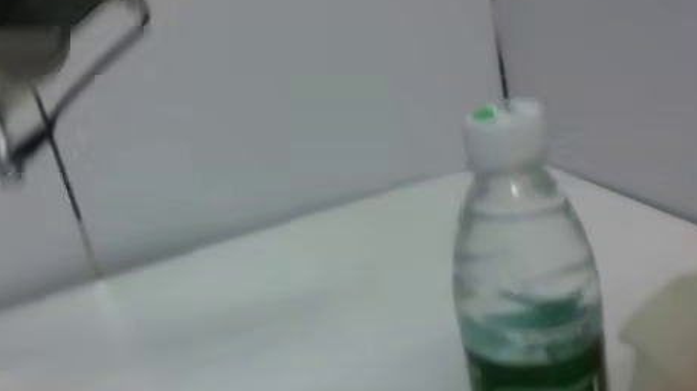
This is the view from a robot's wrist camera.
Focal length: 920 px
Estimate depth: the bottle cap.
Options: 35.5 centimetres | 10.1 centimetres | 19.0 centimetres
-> 35.5 centimetres
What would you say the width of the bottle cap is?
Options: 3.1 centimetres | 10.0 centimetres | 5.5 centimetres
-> 3.1 centimetres
